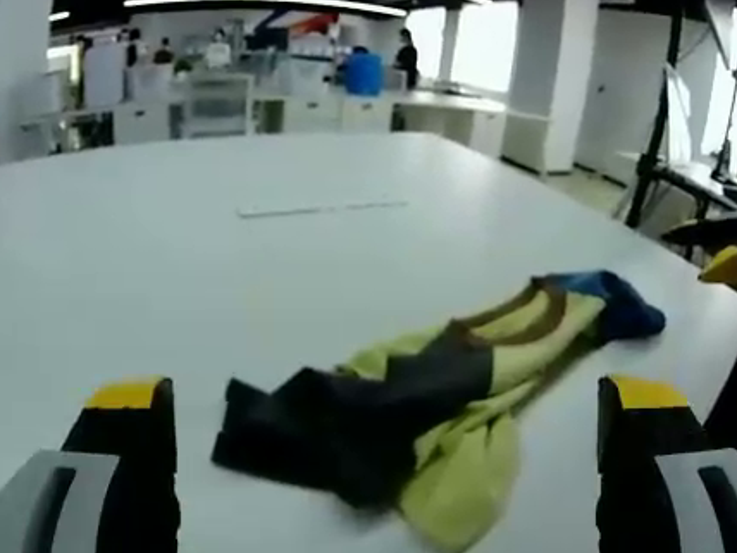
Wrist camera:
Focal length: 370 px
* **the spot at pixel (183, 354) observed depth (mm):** 291
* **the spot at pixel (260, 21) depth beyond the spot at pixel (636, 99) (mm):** 1745
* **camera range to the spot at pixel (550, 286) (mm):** 355
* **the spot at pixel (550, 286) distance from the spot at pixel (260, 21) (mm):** 6920
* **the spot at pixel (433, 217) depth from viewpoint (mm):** 594
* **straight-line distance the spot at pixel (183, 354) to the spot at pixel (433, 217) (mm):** 440
